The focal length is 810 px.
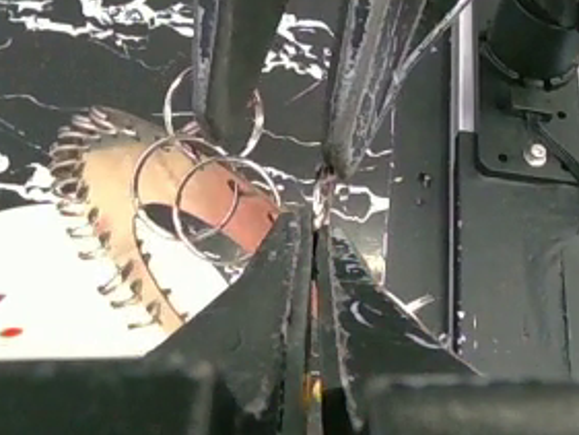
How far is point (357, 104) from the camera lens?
14.3cm

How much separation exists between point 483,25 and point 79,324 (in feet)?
1.057

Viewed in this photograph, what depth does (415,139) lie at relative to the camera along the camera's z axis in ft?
1.679

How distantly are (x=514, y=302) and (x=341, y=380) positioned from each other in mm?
396

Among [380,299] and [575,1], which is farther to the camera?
[575,1]

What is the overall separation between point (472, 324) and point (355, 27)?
1.085 feet

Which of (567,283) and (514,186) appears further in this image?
(514,186)

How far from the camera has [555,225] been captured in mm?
476

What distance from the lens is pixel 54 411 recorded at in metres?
0.035

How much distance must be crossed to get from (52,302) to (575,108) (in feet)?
1.114

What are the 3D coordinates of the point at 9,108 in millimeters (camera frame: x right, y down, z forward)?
(-169, -67, 490)

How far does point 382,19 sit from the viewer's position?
137mm

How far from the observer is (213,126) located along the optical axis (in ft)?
0.514

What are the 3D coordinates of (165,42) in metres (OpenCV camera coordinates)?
(-0.081, -0.115, 0.524)

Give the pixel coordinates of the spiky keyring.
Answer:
(106,203)

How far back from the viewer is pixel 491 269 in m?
0.459

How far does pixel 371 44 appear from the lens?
0.139 m

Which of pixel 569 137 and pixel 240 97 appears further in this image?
pixel 569 137
